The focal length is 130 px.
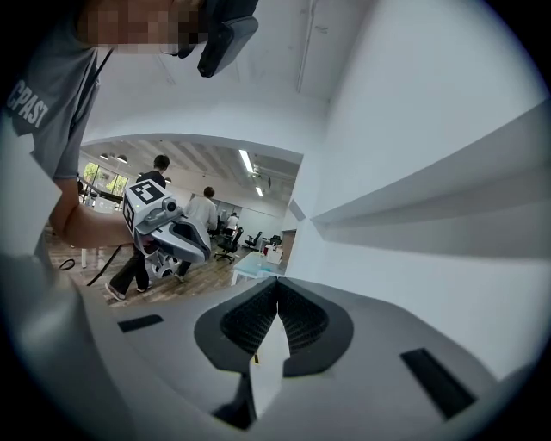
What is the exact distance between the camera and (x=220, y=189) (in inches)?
215.39

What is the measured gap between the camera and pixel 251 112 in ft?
4.269

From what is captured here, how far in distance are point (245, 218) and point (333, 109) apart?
495.9 centimetres

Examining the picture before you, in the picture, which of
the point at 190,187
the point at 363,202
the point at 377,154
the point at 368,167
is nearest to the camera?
the point at 377,154

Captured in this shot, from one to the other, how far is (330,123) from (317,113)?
14.23 inches

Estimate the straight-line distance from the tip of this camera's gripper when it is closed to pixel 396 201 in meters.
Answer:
0.448

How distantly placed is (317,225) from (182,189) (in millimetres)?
6539

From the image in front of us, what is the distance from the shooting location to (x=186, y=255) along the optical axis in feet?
0.599

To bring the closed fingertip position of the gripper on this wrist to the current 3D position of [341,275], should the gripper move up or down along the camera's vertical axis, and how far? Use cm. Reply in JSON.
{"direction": "down", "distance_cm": 26.6}

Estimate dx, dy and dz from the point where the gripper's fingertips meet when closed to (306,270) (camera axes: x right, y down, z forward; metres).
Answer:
(0.260, 0.374, 0.916)

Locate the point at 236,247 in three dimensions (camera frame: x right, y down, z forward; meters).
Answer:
(-1.324, 0.974, 4.175)

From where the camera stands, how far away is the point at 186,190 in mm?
5319

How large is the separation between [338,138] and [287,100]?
3.665 feet

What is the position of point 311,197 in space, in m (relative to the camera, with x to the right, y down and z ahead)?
(0.299, -0.176, 1.088)

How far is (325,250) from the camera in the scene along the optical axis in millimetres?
984

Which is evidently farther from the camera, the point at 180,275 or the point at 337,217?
the point at 180,275

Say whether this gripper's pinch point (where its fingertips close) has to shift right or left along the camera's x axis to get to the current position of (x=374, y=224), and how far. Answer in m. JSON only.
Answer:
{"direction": "right", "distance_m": 0.433}

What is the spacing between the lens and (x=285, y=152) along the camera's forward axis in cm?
129.1

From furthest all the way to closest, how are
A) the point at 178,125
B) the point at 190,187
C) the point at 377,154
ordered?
the point at 190,187, the point at 178,125, the point at 377,154

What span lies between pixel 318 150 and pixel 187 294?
2.687m

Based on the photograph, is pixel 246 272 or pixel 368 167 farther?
pixel 246 272

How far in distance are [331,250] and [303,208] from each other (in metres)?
0.402

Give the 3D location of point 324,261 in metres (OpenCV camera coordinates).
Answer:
(0.367, 0.331, 0.943)

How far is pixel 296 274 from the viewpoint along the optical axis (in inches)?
40.24

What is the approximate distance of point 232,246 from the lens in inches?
159.84

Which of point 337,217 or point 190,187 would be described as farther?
point 190,187

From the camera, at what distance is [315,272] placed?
101.7 centimetres
